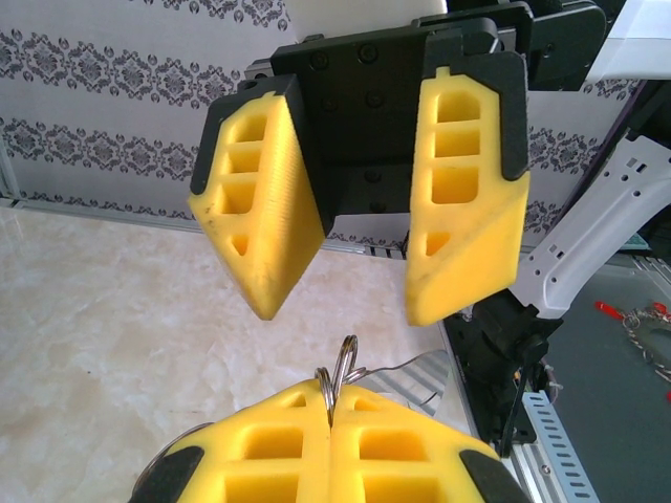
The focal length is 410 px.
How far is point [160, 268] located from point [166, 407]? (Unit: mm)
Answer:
223
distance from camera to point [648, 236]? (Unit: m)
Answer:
1.267
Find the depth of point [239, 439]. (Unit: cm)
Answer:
7.0
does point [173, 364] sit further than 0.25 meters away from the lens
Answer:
Yes
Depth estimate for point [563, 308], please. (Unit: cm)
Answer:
44.0
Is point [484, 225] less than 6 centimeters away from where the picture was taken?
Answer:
No
